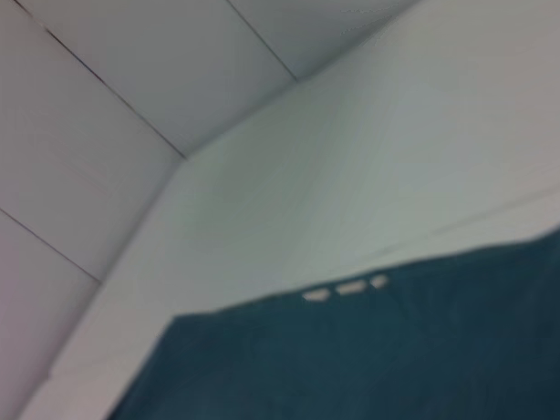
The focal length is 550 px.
Checking: how far is the spot at [523, 126] from the spot at [345, 249], in inches? Use a full sentence.

The spot at [523, 126] and the spot at [345, 249] sit about 7.8 inches from each other.

Could you work out the distance between the spot at [503, 349] and the spot at [315, 373], in inches? Use a full sentence.

The distance separating the spot at [503, 349] and the spot at [315, 373] is roughly 6.4 inches.

Give me the depth of the spot at [345, 249]. In inches, please. Use a full sentence.

From the lens, the spot at [345, 249] is about 21.7 inches away.

Determine the distance from the spot at [523, 312] to the spot at [142, 118]. In inches, please. Use a full sentence.

A string stretched from the spot at [523, 312] to the spot at [142, 118] would measure 43.5 inches.

For this image, is the spot at [315, 373] less than 9 inches away from the camera?

No

What depth does the camera see the spot at [503, 349] at, in inches? Use a full sentence.

The estimated depth of the spot at [503, 349] from the camera is 13.3 inches.

Of the spot at [523, 126] and the spot at [142, 118], which one is farther from the camera? Use a full sentence.

Measured from the camera, the farther of the spot at [142, 118] and the spot at [523, 126] is the spot at [142, 118].

What depth does the camera see the spot at [523, 312] at, in inches? Use a full sentence.

The distance from the camera to the spot at [523, 312] comes out to 13.6 inches.

